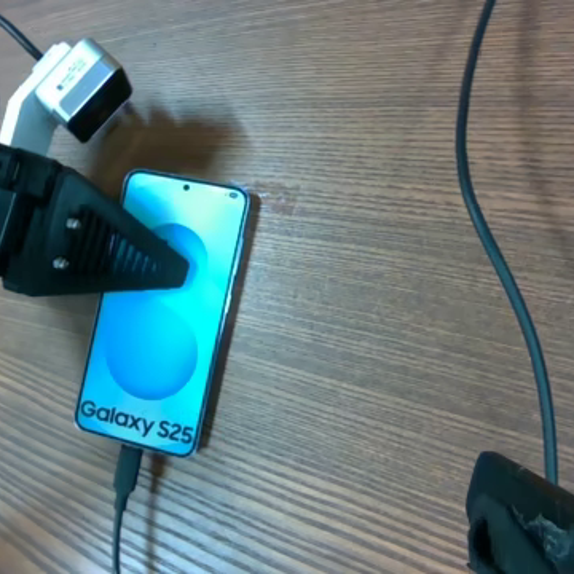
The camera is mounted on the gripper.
Relative to the gripper, the charger at column 131, row 477 is on the left.
Looking down the gripper's axis, the fingertips are behind the charger at column 131, row 477 by 143 mm.
The up/down offset of the charger at column 131, row 477 from the tool axis, in the gripper frame, is 143 mm down.
